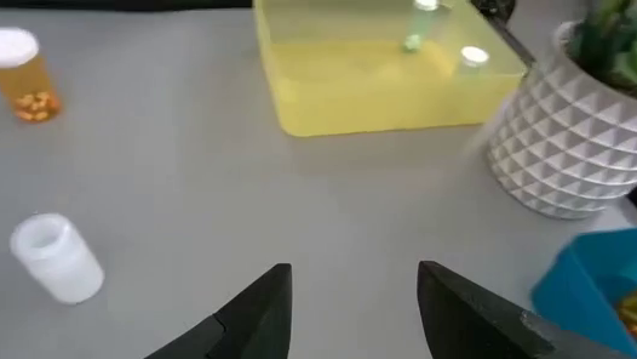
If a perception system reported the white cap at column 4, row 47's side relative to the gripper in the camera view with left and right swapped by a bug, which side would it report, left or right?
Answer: Right
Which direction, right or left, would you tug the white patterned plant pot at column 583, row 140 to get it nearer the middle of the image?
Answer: Left
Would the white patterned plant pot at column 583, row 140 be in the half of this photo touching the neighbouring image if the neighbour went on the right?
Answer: Yes
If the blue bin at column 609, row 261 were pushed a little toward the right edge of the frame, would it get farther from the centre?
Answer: Yes
